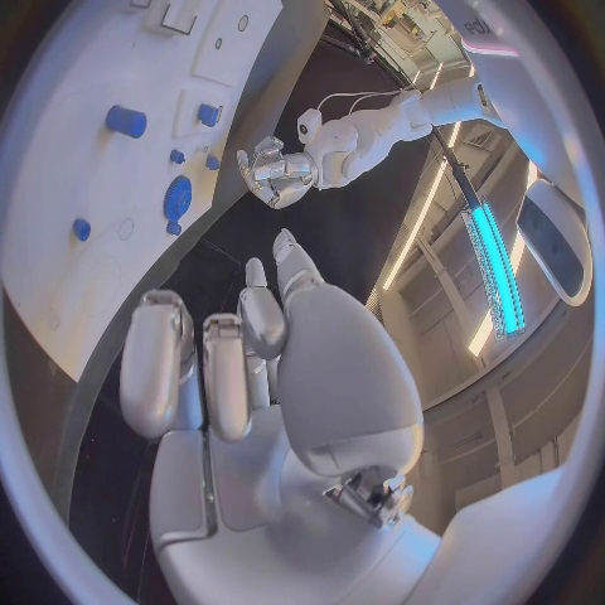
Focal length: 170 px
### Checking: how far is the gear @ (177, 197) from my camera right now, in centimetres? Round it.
20 cm

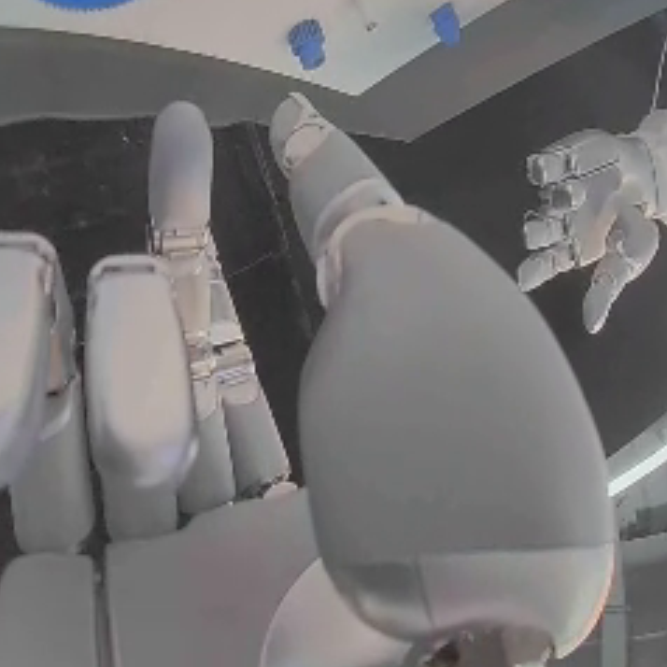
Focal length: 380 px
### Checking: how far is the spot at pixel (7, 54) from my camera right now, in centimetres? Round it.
10 cm

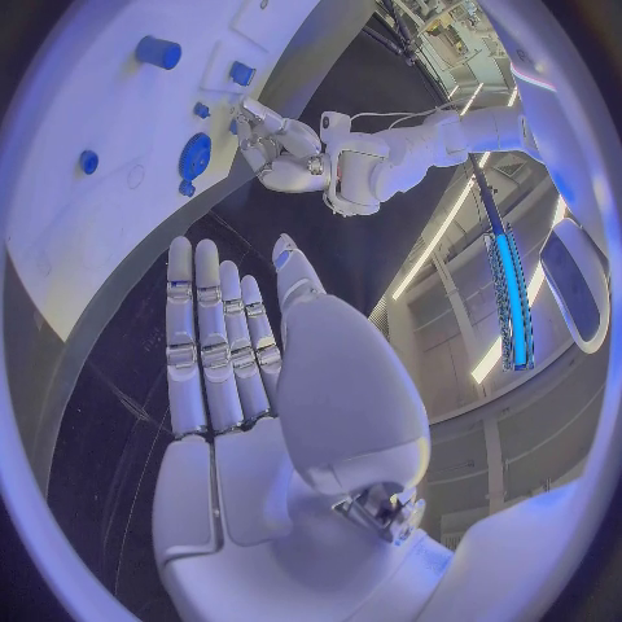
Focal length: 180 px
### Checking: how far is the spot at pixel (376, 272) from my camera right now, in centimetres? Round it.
116 cm

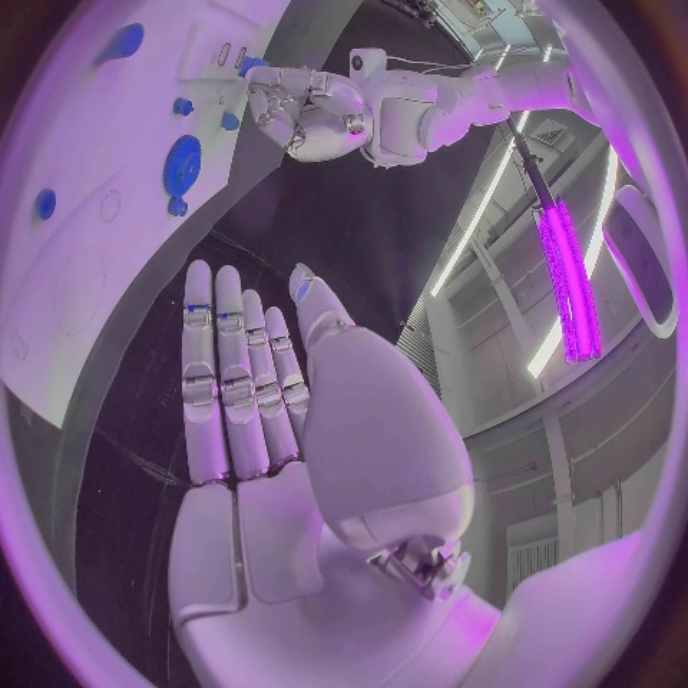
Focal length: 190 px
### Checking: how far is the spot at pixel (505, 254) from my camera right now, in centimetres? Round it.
207 cm

